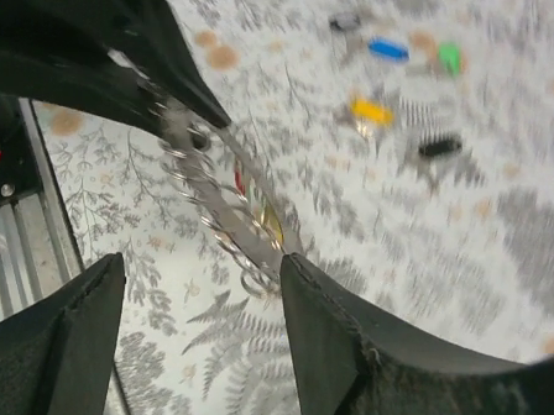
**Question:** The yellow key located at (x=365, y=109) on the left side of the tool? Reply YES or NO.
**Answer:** NO

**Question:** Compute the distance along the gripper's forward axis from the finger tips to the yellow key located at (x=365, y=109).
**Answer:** Moving straight along its axis, the tool tip reaches the level of the yellow key located at (x=365, y=109) after 33.9cm.

